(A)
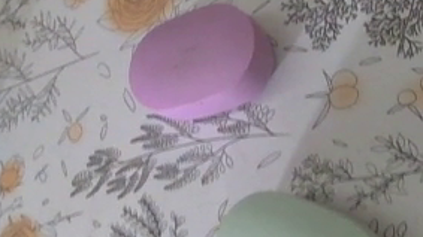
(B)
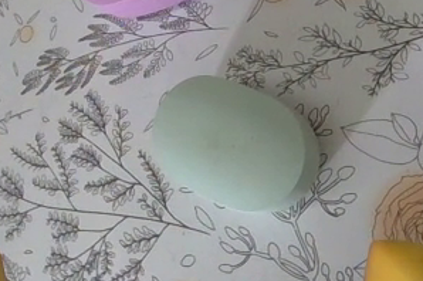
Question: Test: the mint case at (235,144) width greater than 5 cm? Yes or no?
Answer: no

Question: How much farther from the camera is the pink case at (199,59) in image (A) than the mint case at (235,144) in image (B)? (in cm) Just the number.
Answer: 4.4

